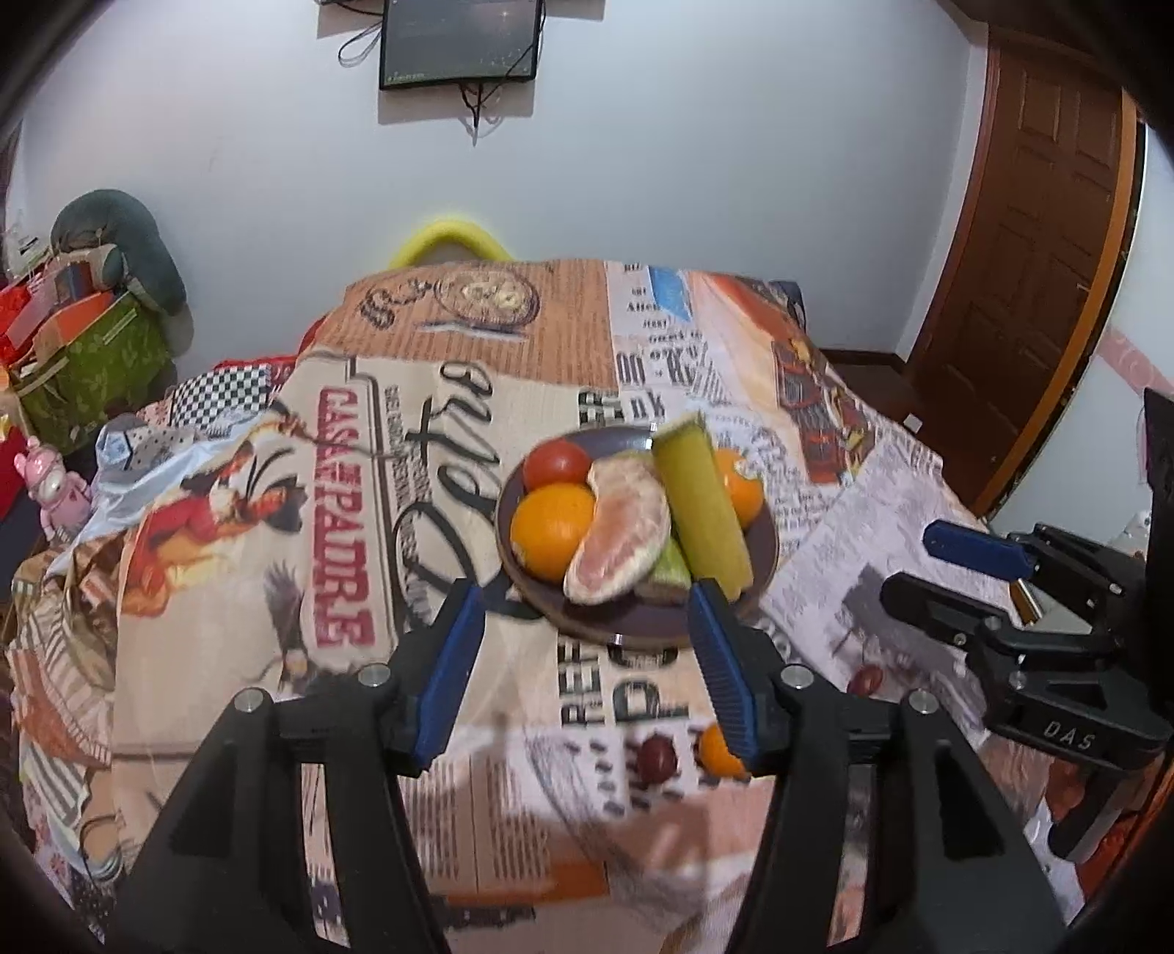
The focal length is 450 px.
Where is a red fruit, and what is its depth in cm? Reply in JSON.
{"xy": [655, 760], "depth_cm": 18.9}
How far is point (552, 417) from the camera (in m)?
0.416
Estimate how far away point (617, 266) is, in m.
0.614
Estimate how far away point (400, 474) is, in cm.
32.7
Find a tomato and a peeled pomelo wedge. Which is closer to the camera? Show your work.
Tomato: at (558, 463), depth ≈ 29.4 cm
Peeled pomelo wedge: at (624, 536), depth ≈ 23.7 cm
Compare the depths: 23.7 < 29.4
Closer: peeled pomelo wedge
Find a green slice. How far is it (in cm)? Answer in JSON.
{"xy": [668, 569], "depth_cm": 25.0}
